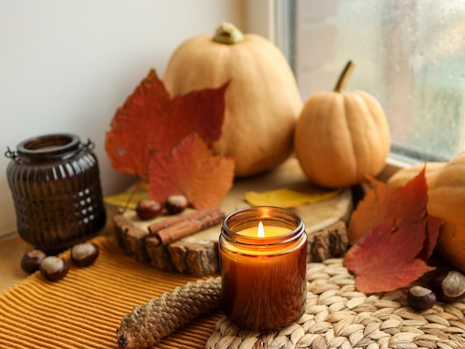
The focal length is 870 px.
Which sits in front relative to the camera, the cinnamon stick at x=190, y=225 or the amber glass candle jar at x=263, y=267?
amber glass candle jar
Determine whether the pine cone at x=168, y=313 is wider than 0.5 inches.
Yes.
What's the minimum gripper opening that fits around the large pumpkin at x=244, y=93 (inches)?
5.8
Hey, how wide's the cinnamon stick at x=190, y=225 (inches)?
0.5
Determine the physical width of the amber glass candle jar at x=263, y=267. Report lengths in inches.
2.6
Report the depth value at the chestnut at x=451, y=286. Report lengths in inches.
28.7
